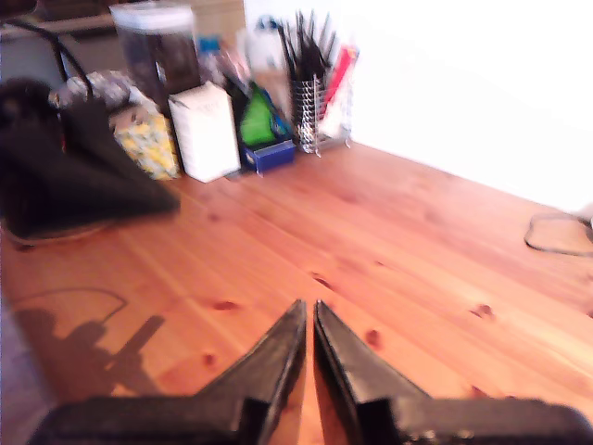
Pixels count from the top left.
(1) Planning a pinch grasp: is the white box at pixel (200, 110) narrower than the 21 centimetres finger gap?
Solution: Yes
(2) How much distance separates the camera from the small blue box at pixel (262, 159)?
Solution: 86.6 centimetres
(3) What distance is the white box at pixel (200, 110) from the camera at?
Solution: 80.3 centimetres
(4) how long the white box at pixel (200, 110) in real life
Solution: 17.9 centimetres
